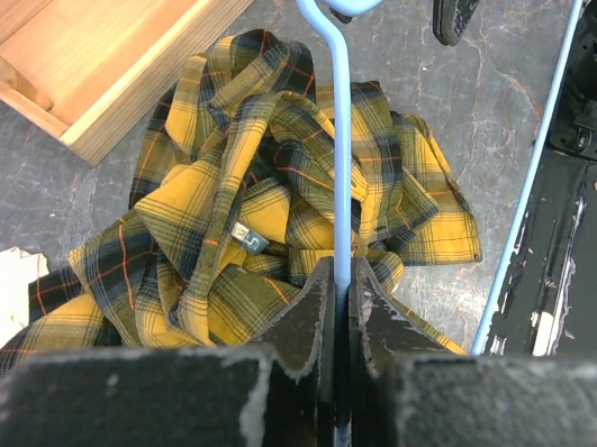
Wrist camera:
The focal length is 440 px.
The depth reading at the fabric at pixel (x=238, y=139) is 30.5 cm.
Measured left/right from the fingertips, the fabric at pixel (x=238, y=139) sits 7.4 cm left.
